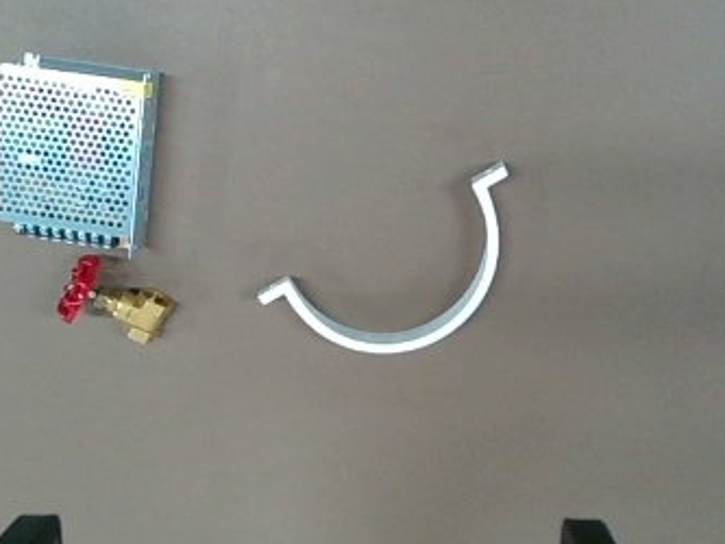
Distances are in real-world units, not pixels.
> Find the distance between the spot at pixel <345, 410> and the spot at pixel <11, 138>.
Roughly 12.3 inches
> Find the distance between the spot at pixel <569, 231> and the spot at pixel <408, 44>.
Roughly 7.0 inches
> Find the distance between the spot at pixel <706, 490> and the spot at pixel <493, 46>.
Roughly 15.0 inches
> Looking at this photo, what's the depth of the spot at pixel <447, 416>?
Roughly 25.7 inches
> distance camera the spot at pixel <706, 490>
Roughly 26.0 inches
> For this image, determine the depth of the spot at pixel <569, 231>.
Roughly 24.1 inches
